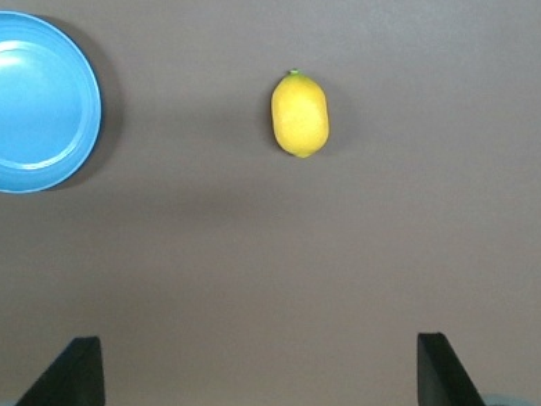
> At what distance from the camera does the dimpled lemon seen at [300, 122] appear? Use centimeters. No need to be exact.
It's 54 centimeters away.
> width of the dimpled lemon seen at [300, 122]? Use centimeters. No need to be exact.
My estimate is 5 centimeters.
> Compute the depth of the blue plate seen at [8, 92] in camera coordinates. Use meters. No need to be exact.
That's 0.59 meters.
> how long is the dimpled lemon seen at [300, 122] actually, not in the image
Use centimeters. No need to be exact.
Estimated 9 centimeters.
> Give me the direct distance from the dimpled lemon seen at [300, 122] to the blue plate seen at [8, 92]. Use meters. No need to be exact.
It's about 0.33 meters.
